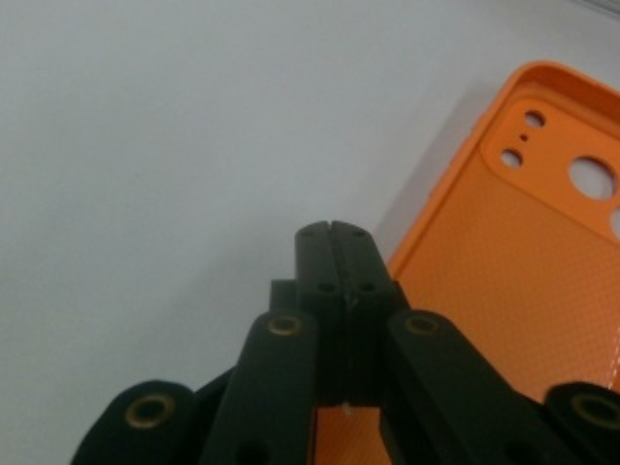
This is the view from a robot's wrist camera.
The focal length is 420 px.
How far apart, point to point, are the spot at pixel <553, 138> and the case at <547, 281>? Tell me briefly.
The distance separating the spot at pixel <553, 138> and the case at <547, 281> is roughly 0.053 m.
Camera distance of the case at <547, 281>? Tell me briefly.
The distance between the lens and the case at <547, 281> is 0.129 m.
What's the range from the camera to the spot at pixel <351, 86>? Tell me briefly.
The distance between the lens and the spot at pixel <351, 86> is 0.155 m.
